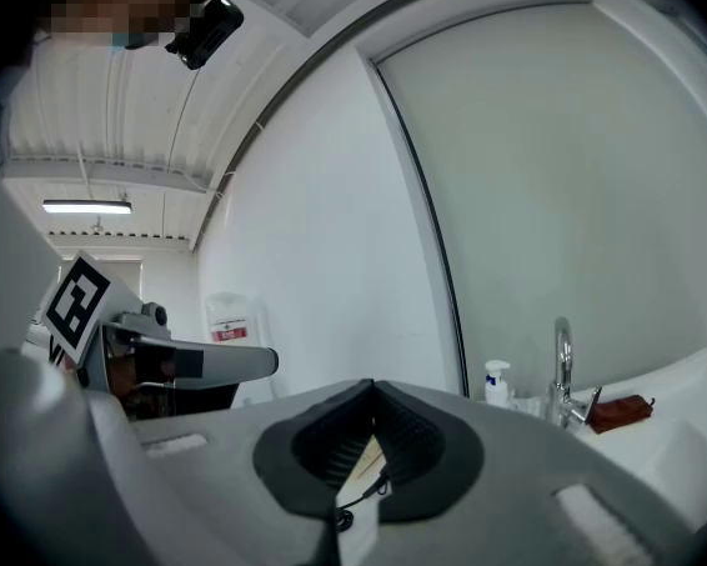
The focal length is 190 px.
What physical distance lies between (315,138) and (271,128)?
78.8cm

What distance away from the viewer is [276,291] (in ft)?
3.199

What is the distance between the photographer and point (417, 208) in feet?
1.792

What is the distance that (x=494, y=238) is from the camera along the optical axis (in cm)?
48.5

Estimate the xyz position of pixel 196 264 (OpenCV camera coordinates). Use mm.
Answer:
(-2882, -359, 2961)

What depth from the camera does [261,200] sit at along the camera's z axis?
3.796ft

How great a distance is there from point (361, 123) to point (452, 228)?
563mm

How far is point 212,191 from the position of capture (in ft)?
6.306

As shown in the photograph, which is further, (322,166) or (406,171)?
(322,166)

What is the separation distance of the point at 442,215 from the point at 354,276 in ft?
1.235

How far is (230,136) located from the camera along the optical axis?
4.565ft

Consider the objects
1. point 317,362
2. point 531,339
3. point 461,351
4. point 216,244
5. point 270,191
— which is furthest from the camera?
point 216,244

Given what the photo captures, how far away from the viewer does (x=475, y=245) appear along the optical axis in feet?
1.721

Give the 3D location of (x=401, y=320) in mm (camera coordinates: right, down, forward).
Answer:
(138, 108, 525)

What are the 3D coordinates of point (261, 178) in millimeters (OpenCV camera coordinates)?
(-663, -748, 1200)

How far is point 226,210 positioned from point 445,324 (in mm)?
2232

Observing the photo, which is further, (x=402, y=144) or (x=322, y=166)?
(x=322, y=166)

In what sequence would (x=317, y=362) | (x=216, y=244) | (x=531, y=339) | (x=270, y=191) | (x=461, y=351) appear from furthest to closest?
(x=216, y=244)
(x=270, y=191)
(x=317, y=362)
(x=461, y=351)
(x=531, y=339)

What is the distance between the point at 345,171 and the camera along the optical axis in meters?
0.683

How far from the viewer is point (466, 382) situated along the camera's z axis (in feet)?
1.726

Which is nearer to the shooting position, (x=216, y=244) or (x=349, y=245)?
(x=349, y=245)

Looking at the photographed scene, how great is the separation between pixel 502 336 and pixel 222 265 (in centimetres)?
218.0

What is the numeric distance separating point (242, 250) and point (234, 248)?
9.96 inches
